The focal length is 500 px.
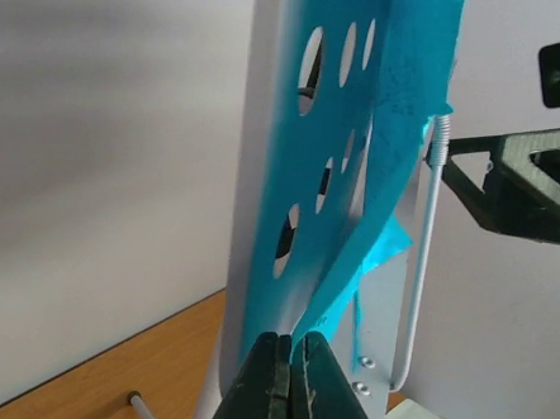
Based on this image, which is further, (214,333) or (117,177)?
(214,333)

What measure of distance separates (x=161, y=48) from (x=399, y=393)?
717mm

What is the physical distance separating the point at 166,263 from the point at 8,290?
27.1 cm

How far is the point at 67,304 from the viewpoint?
27.00 inches

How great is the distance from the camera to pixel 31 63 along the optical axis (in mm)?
473

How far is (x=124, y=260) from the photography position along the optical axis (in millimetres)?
736

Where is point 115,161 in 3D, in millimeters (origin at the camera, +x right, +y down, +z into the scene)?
(-208, -61, 625)

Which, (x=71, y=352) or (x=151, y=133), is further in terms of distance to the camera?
(x=71, y=352)

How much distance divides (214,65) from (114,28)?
0.179m

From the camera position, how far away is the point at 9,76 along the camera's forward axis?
463 mm

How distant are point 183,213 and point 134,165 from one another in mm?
156

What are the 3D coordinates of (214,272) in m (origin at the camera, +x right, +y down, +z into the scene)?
(-0.127, 0.122, 0.973)

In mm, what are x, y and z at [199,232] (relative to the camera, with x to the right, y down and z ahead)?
(-139, 39, 863)

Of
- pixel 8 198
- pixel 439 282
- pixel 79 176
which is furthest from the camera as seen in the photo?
pixel 439 282

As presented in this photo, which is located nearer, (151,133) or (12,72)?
(12,72)

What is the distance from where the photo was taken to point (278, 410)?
69 millimetres

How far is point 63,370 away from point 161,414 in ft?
0.532

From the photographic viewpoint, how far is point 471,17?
0.750 m

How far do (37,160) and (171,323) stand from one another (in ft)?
1.490

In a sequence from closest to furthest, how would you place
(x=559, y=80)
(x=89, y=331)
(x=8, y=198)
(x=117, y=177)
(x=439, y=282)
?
1. (x=559, y=80)
2. (x=8, y=198)
3. (x=117, y=177)
4. (x=89, y=331)
5. (x=439, y=282)

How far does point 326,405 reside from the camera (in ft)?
0.215

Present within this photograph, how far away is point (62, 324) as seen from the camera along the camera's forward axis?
2.288ft

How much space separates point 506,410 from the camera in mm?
859
